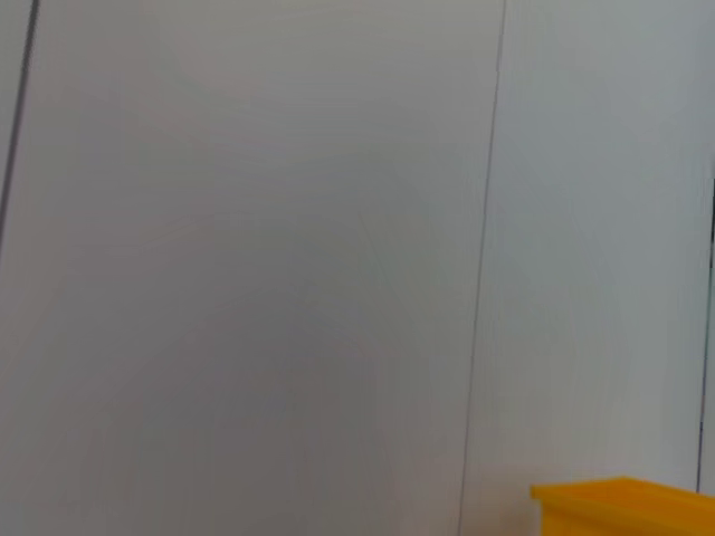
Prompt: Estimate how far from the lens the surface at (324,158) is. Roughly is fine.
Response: 53 cm.

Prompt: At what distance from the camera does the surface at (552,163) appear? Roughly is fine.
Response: 69 cm.

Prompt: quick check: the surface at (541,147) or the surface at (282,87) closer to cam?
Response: The surface at (282,87).

